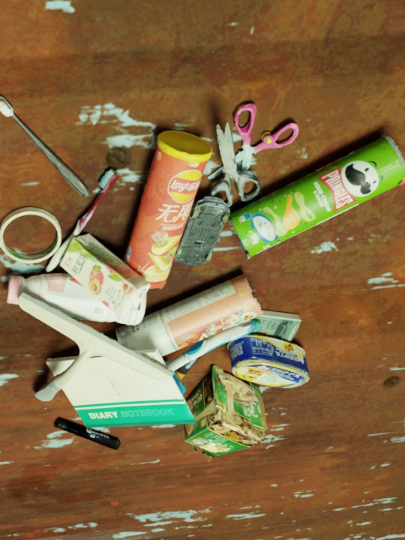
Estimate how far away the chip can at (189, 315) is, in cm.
104.8
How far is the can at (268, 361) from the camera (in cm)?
112.5
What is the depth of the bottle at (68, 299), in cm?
99.3
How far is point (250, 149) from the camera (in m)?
0.901
